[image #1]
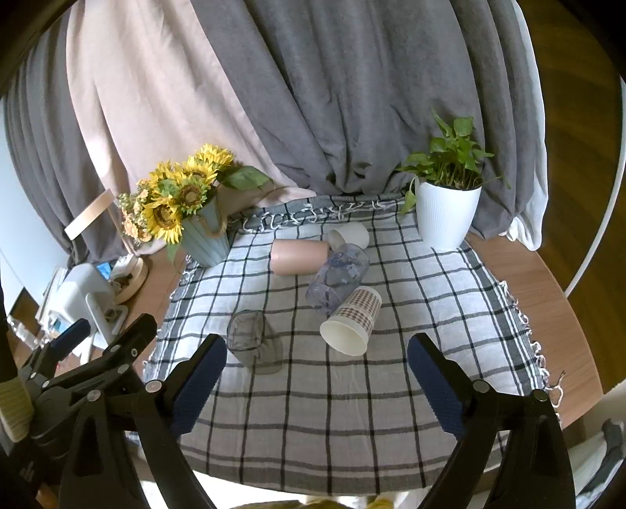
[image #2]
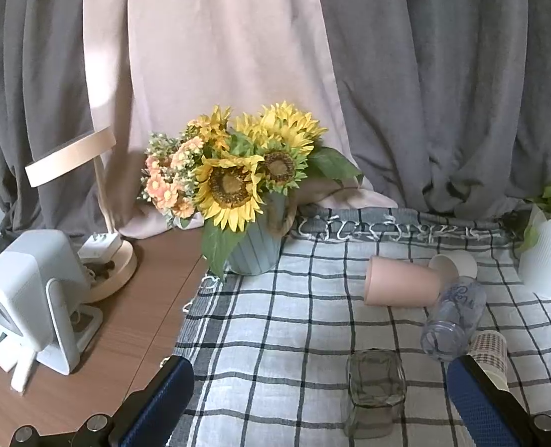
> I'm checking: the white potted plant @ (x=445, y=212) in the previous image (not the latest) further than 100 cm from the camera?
no
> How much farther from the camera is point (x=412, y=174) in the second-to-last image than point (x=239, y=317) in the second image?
11.9 cm
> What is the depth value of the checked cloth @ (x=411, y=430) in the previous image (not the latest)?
24.4 cm
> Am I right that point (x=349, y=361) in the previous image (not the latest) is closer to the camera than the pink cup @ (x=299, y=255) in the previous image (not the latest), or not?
yes
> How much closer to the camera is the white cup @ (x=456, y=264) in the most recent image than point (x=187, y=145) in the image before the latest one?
8.9 cm
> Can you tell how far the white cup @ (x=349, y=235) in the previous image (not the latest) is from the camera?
45.6 cm
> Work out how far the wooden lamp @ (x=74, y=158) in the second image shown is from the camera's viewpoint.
40.3 cm
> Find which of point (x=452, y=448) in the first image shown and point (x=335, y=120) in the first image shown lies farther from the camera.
point (x=335, y=120) in the first image shown
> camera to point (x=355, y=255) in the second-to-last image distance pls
40.4 cm
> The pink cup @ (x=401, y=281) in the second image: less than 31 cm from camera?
no
